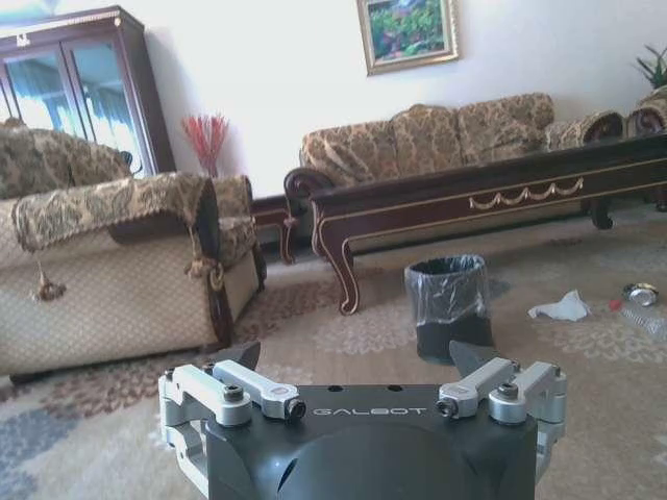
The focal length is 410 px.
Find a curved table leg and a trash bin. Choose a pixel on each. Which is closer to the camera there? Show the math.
Curved table leg: at (600, 219), depth ≈ 236.1 cm
Trash bin: at (448, 289), depth ≈ 108.9 cm
Comparison: 108.9 < 236.1
Closer: trash bin
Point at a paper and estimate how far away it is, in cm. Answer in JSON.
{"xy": [570, 307], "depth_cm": 129.5}
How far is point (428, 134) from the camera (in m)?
3.31
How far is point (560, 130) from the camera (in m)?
2.96
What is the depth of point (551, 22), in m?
3.44
